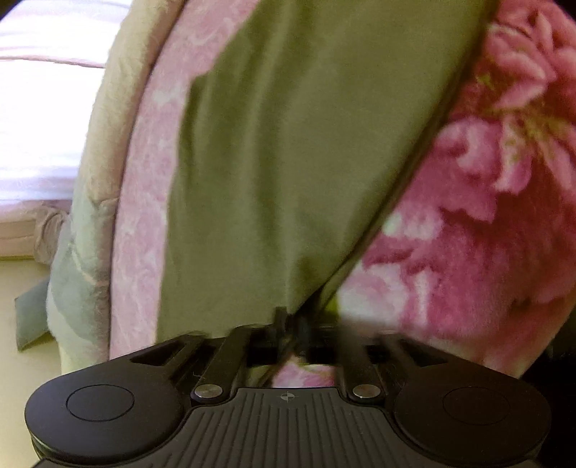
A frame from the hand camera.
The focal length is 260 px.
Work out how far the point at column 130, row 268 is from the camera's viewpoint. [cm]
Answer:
51.3 centimetres
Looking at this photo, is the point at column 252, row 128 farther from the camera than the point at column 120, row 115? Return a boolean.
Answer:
False
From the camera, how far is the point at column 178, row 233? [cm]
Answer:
23.4 centimetres
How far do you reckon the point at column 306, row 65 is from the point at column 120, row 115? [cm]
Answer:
55.5 centimetres
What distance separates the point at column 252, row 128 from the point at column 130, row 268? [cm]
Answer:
47.8 centimetres
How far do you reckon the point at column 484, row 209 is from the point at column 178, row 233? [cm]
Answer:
23.3 centimetres
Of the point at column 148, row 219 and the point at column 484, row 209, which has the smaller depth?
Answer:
The point at column 484, row 209
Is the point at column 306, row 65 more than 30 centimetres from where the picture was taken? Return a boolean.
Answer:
False
